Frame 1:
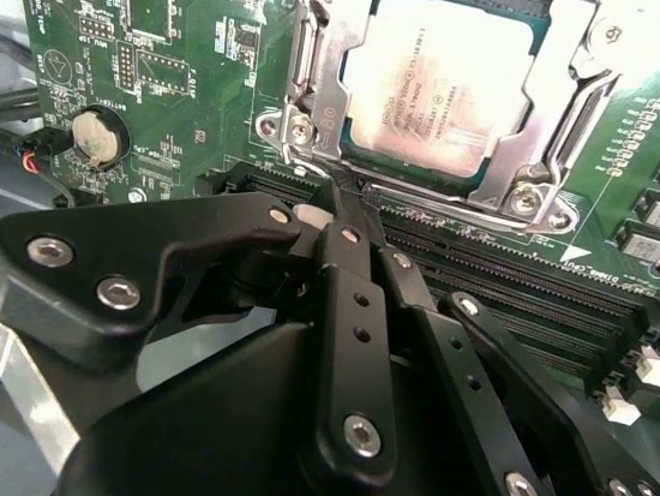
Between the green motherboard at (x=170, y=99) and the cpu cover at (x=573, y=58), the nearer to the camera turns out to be the cpu cover.
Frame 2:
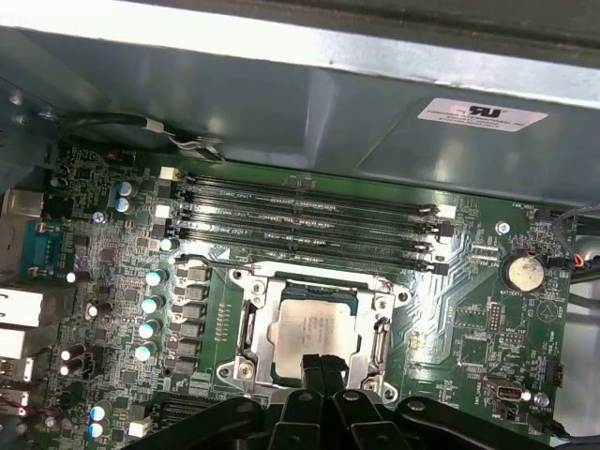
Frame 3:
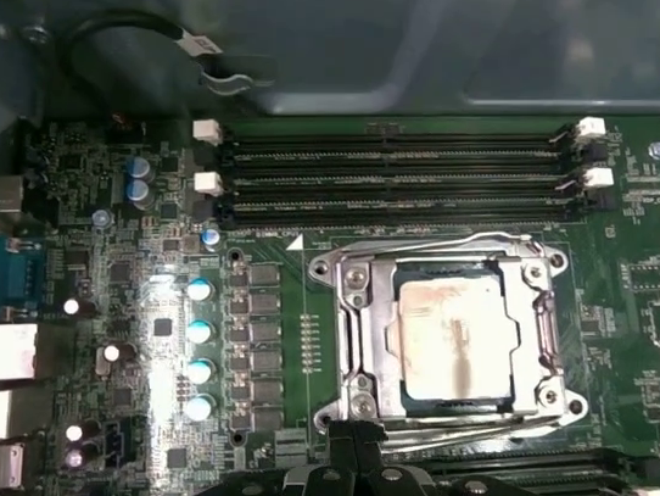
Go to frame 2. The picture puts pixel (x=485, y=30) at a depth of 6 centimeters.
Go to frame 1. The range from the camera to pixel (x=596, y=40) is 11 centimeters.
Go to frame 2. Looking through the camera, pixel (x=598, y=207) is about 20 centimeters away.
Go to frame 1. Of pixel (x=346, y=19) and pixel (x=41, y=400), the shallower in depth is pixel (x=41, y=400).
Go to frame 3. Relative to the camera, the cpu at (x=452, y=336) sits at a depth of 18 centimeters.
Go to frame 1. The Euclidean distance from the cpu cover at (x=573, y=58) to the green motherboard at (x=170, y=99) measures 12 centimeters.
